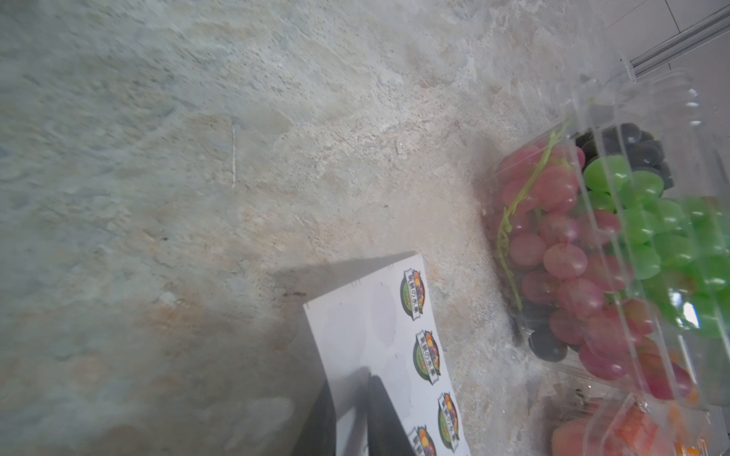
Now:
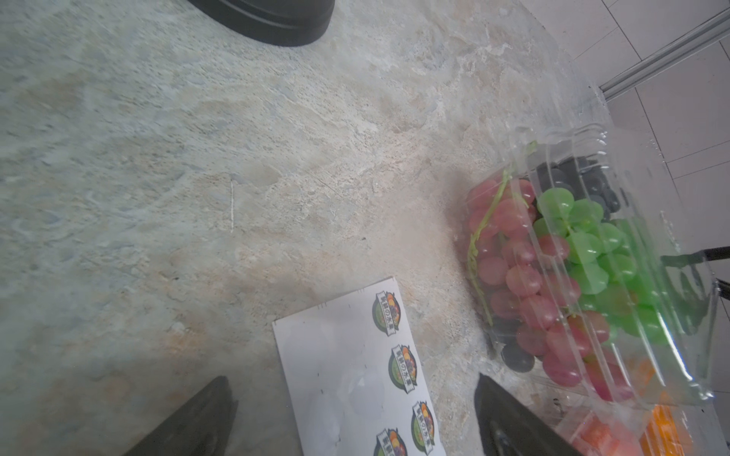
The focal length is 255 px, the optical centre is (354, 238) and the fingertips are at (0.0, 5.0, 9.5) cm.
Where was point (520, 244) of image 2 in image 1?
[564, 220]
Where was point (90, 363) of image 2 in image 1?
[54, 339]
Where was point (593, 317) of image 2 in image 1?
[641, 305]
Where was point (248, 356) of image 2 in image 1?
[253, 335]
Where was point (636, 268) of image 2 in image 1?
[694, 252]
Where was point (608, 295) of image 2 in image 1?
[659, 281]
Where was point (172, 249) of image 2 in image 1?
[159, 203]
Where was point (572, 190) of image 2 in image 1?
[628, 159]
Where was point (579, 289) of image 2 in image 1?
[627, 273]
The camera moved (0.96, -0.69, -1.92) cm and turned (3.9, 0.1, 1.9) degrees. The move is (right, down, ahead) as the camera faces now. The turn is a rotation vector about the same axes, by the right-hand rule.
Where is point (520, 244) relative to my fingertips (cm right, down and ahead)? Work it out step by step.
Same point in image 1: (564, 220)
Lens distortion: small
Corrected for the turn = (564, 220) rotated by (-3.9, -0.1, -1.9) degrees = (562, 230)
Parallax in x = 562 − 520 = 42 px
Pixels from centre = 562 − 354 = 208 px
Depth = (focal length × move right − pixels from centre × move ahead) ÷ parallax = (255 × 0.96 − 208 × (-1.92)) ÷ 42 = (244.8 − (-399.36)) ÷ 42 = 644.16 ÷ 42 = 15.3 cm
Right of the camera = (x − centre x) × depth ÷ focal length = (520 − 354) × 15.3 ÷ 255 = 10.0 cm
Down from the camera = (y − centre y) × depth ÷ focal length = (244 − 238) × 15.3 ÷ 255 = 0.4 cm
From the fingertips = (right, down, depth) − fingertips = (10.0, 0.4, 15.3) − (0.0, 5.0, 9.5) = (10.0, -4.6, 5.8) cm
Would the fingertips close on that exact spot? no
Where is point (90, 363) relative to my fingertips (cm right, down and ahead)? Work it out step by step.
Same point in image 1: (54, 339)
Lens distortion: small
Corrected for the turn = (54, 339) rotated by (-3.9, -0.1, -1.9) degrees = (47, 370)
Parallax in x = 47 − 90 = -43 px
Pixels from centre = 47 − 354 = -307 px
Depth = (focal length × move right − pixels from centre × move ahead) ÷ parallax = (255 × 0.96 − (-307) × (-1.92)) ÷ (-43) = (244.8 − 589.44) ÷ (-43) = -344.64 ÷ (-43) = 8.0 cm
Right of the camera ≈ -8.3 cm
Down from the camera ≈ 3.7 cm
From the fingertips = (right, down, depth) − fingertips = (-8.3, 3.7, 8.0) − (0.0, 5.0, 9.5) = (-8.3, -1.3, -1.5) cm
Would the fingertips close on that exact spot? no
